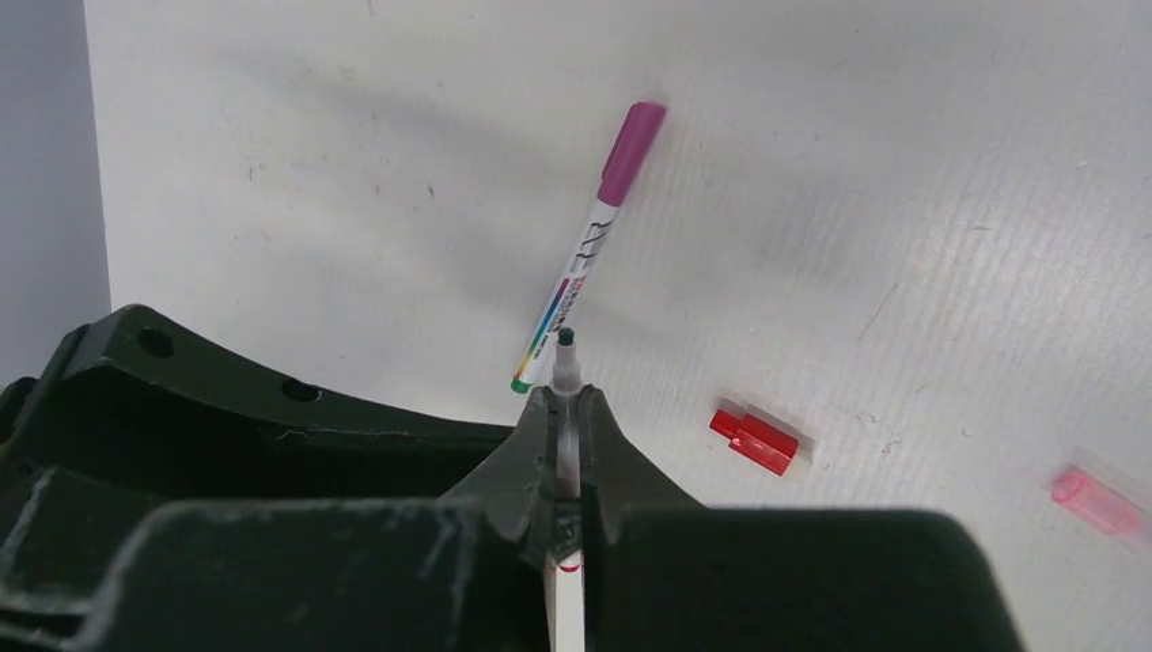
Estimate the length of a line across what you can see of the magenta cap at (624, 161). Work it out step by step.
Real size ≈ 4.1 cm
Edges: (606, 203), (651, 101)
Apparent size = sqrt((651 - 606)^2 + (203 - 101)^2) = 111 px
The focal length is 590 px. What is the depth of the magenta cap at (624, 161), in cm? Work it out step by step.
Depth = focal length * real size / apparent size = 590 * 4.1 / 111 = 21.8 cm
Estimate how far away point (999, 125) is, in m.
0.181
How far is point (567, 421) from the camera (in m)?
0.123
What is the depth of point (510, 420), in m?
0.293
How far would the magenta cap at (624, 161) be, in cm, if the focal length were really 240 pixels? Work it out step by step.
Depth = focal length * real size / apparent size = 240 * 4.1 / 111 = 8.9 cm
